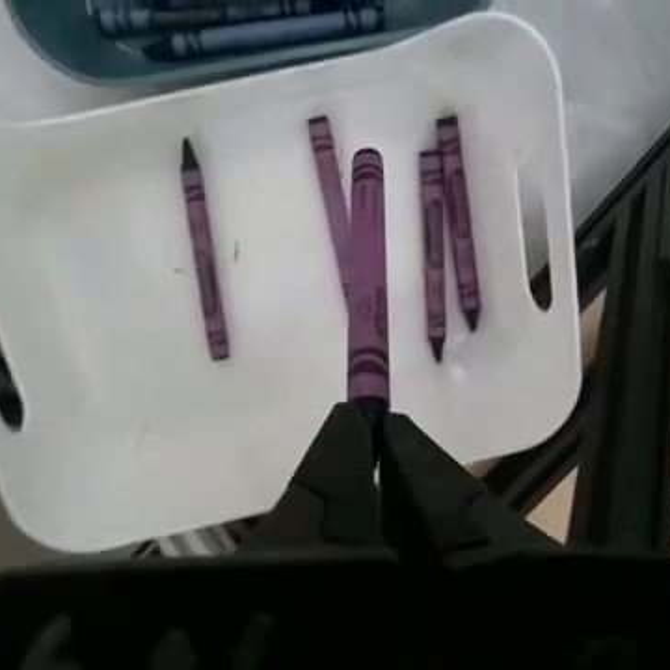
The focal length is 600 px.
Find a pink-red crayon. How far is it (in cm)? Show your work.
Position in the image: (430, 159)
Endpoints: (430, 151), (438, 361)
Apparent size = √((438 - 430)² + (361 - 151)²) = 210 px
Real size ≈ 9.0 cm
Depth = focal length · real size / apparent size = 600 · 9.0 / 210 = 25.7 cm
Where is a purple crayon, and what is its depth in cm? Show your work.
Position in the image: (190, 170)
Endpoints: (185, 140), (220, 359)
Apparent size = √((220 - 185)² + (359 - 140)²) = 222 px
Real size ≈ 9.0 cm
Depth = focal length · real size / apparent size = 600 · 9.0 / 222 = 24.3 cm
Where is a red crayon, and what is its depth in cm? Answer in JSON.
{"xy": [319, 123], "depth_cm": 23.5}
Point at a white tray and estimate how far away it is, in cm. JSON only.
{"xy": [34, 207], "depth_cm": 23.6}
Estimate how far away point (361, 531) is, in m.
0.063
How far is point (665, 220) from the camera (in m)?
0.224
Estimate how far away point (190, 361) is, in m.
0.260
